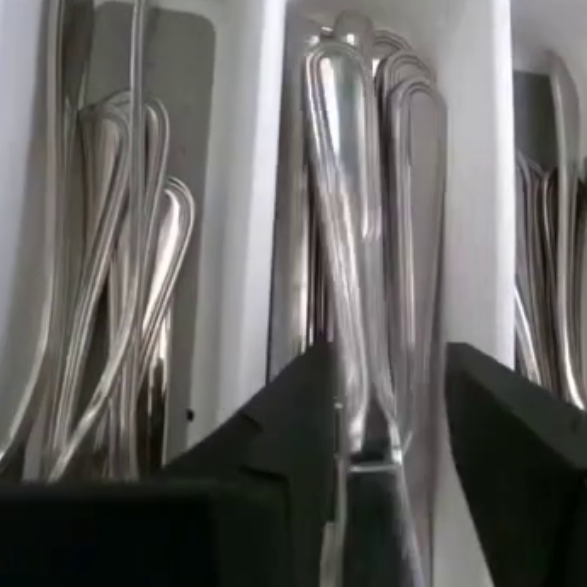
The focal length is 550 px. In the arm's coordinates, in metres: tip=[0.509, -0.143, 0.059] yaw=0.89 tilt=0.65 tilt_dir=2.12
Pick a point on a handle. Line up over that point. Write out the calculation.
Handle: pixel (373, 484)
Spot straight below the gripper: (339, 384)
Error right in the image ≈ 0.009 m
Error up in the image ≈ -0.026 m
Image right, in the arm's axes = (cos(yaw), sin(yaw)) = (cos(0.89), sin(0.89)) = (0.629, 0.777)
Image up, in the arm's axes = (-sin(yaw), cos(yaw)) = (-0.777, 0.629)
Move = error right × image right + error up × image up = 0.009 × (0.629, 0.777) + (-0.026) × (-0.777, 0.629) = (0.026, -0.009) m
New position = tip + move = (0.509, -0.143) + (0.026, -0.009) = (0.535, -0.152) m
Length of the move = √(0.026² + (-0.009)²) = 0.028 m
Lined up already (within 0.02 m)? 0.028 ≥ 0.02, so no
